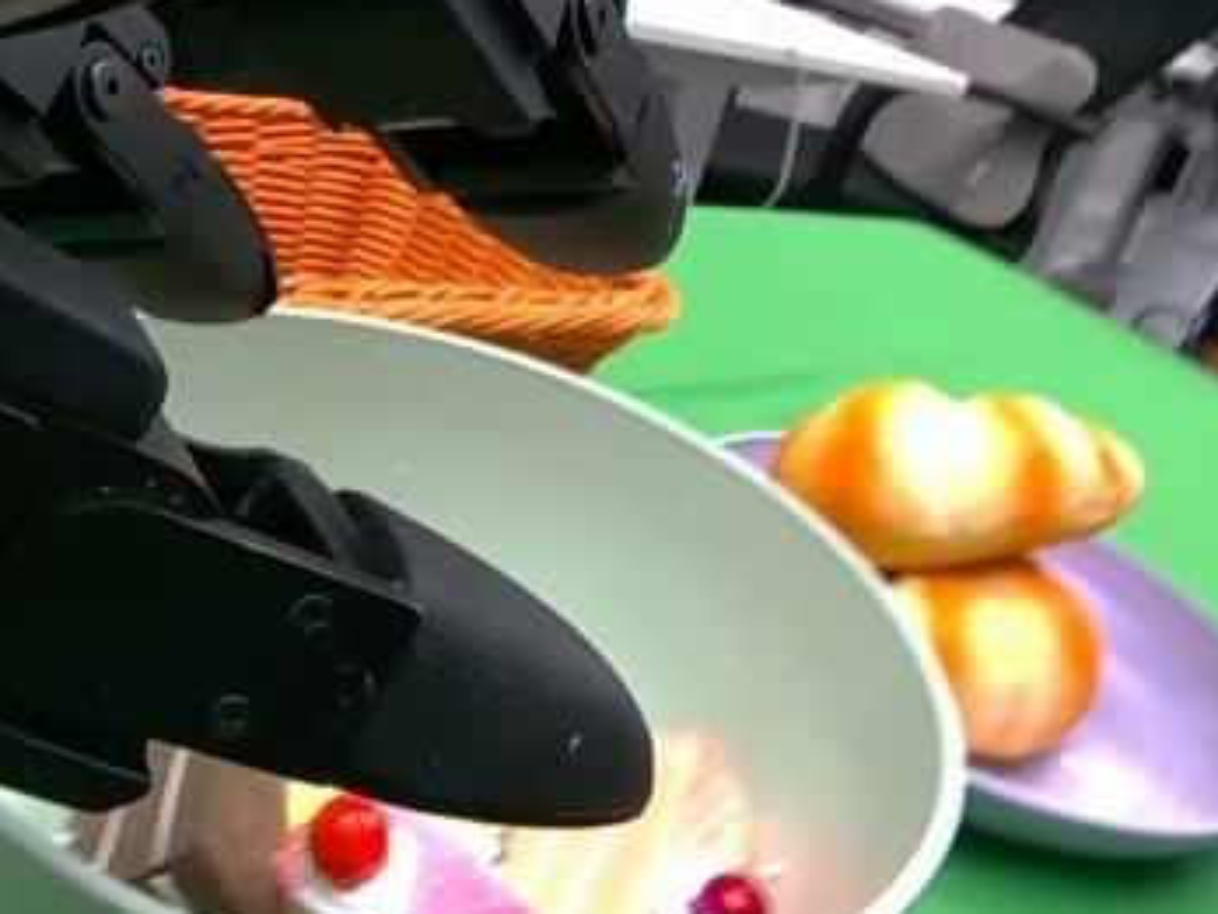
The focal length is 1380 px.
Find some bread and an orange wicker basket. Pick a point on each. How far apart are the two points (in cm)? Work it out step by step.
Bread: at (929, 481), depth ≈ 38.5 cm
Orange wicker basket: at (362, 243), depth ≈ 56.3 cm
Gap across the image ≈ 18.0 cm
Depth gap = 56.3 - 38.5 = 17.8 cm
Distance = √(gap across the image² + depth gap²) = √(18.0² + 17.8²) = 25.3 cm
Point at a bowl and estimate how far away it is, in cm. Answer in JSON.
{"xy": [743, 621], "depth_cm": 31.1}
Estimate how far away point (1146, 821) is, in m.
0.347
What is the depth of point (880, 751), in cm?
26.2
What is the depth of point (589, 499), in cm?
34.2
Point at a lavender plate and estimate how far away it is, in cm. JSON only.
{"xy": [1184, 754], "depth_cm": 41.6}
